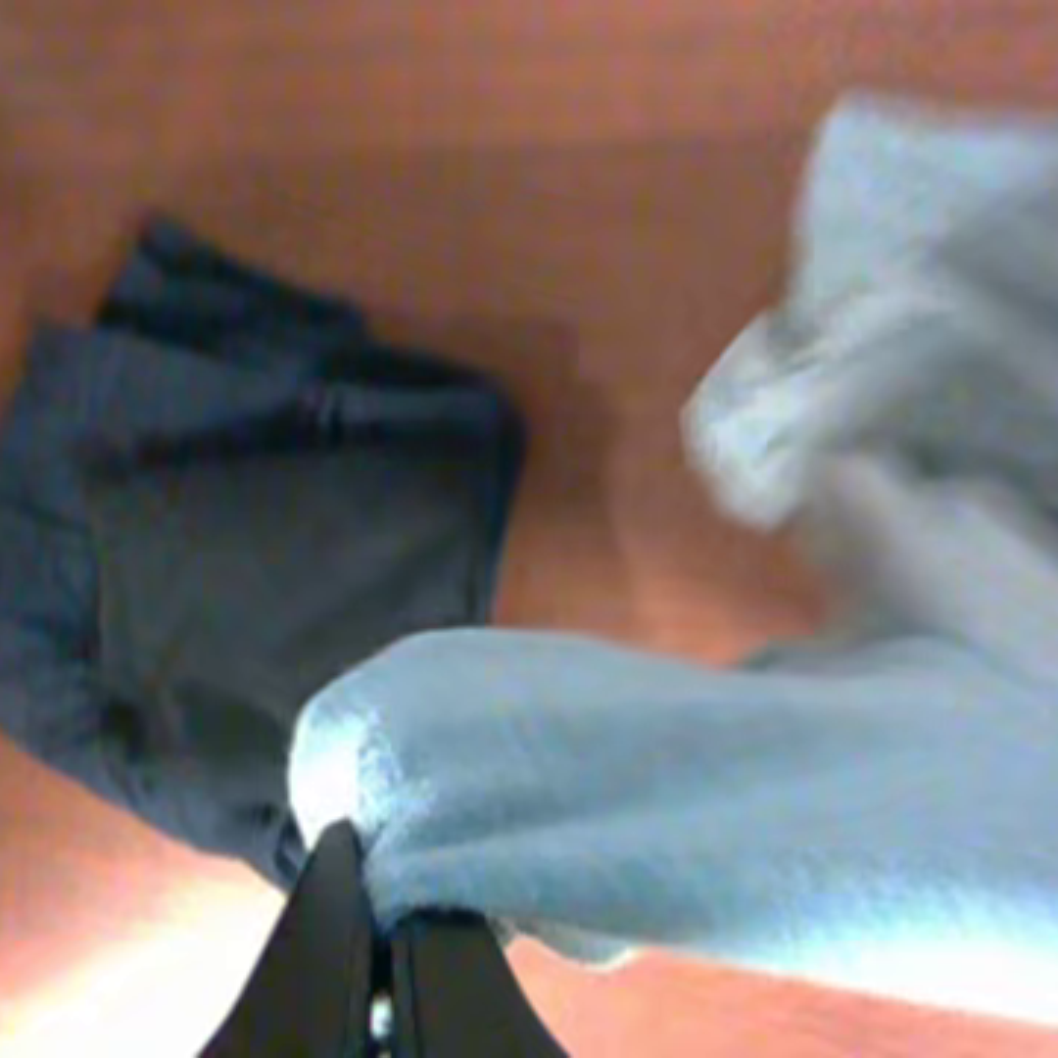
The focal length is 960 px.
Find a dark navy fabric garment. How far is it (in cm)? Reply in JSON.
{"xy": [236, 524], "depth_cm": 39.4}
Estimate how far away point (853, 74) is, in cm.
39.2
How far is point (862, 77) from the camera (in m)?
0.39
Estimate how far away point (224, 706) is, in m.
0.39
